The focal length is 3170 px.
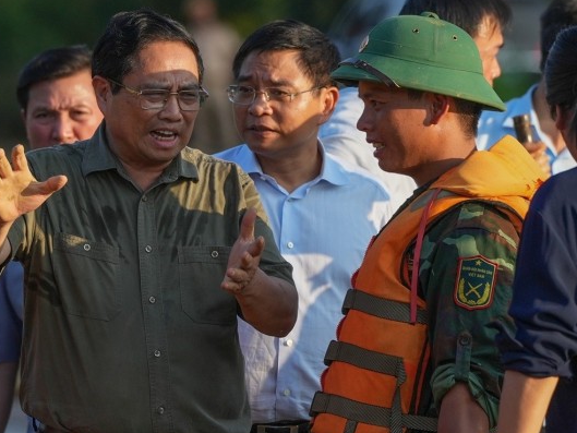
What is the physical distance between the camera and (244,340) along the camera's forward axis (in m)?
9.78

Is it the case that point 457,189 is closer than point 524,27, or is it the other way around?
point 457,189

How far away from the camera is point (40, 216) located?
8.59 m

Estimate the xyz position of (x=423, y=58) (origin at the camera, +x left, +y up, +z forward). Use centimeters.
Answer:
(-34, 40, 801)

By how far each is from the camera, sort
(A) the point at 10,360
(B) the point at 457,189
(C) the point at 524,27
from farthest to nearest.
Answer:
(C) the point at 524,27, (A) the point at 10,360, (B) the point at 457,189

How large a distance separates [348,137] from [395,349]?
119 inches

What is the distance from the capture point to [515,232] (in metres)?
7.70

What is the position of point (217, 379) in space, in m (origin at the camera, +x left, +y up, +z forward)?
(0.19, -0.45, 8.70)

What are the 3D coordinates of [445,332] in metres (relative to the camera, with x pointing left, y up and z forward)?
(-0.37, -0.27, 7.45)

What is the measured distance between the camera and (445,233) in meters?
7.57

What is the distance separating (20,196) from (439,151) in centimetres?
107

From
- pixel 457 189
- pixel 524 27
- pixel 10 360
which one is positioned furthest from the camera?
pixel 524 27

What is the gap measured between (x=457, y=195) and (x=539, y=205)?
0.62m

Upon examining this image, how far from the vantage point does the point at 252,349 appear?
9.75m

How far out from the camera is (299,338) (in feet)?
32.0

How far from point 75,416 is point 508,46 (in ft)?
99.2

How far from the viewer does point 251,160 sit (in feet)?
33.8

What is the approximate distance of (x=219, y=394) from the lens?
28.5ft

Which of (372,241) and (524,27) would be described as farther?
(524,27)

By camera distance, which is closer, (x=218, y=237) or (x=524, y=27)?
(x=218, y=237)

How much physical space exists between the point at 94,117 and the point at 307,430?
1.60m

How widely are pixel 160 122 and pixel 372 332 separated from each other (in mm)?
1205

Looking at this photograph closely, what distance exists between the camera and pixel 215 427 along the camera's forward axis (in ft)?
28.2
